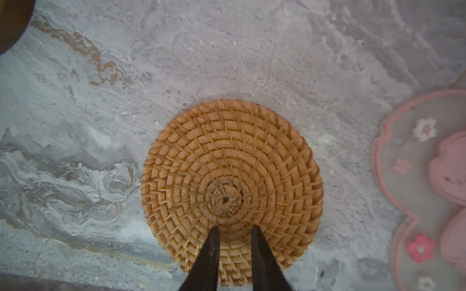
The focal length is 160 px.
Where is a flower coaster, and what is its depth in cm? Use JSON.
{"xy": [418, 158], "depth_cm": 8.9}
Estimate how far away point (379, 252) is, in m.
0.098
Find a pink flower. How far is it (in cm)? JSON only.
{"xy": [421, 247], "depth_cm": 9.5}
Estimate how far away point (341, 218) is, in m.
0.097
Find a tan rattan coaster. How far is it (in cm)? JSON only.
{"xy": [230, 174], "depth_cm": 9.7}
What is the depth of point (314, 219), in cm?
9.4
